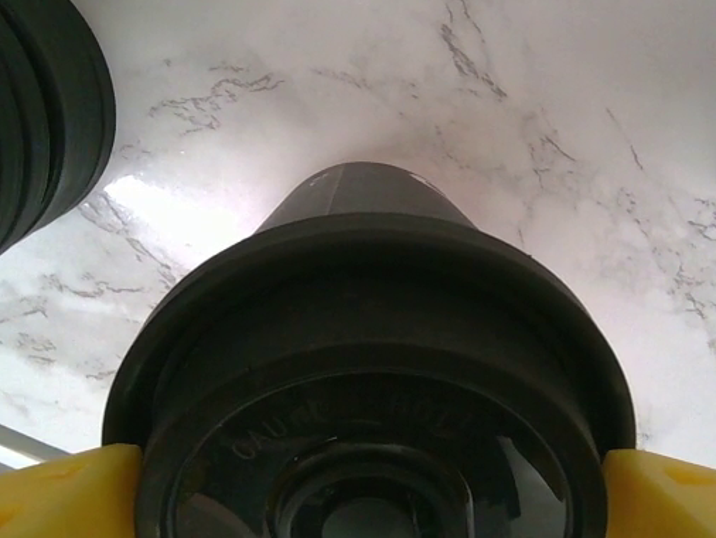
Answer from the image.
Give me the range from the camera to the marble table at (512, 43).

16.8 centimetres.

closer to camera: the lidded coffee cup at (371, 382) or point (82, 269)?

The lidded coffee cup at (371, 382).

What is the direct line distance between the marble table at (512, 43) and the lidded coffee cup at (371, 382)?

13.5 centimetres.

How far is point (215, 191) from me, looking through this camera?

18.7 centimetres.

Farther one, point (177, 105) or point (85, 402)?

Point (85, 402).

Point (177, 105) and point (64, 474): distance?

12.7 centimetres.

